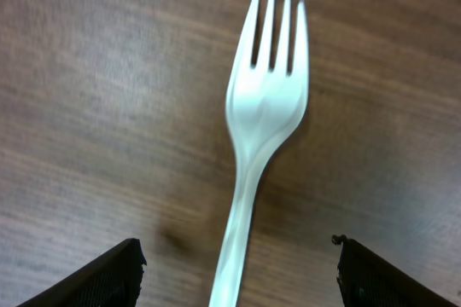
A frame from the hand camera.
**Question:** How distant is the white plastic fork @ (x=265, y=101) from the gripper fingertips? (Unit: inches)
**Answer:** Roughly 2.2 in

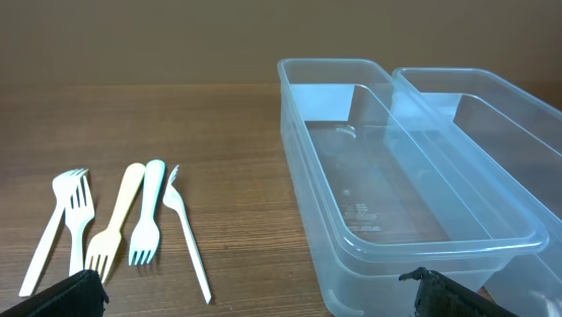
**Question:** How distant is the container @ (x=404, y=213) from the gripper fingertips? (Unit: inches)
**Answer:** Roughly 11.6 in

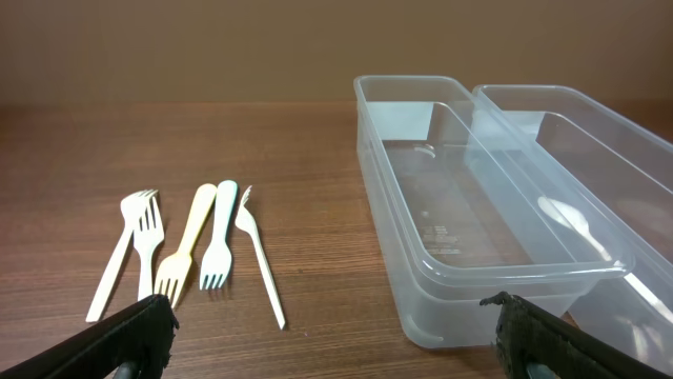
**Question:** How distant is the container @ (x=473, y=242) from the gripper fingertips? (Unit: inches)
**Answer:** Roughly 11.1 in

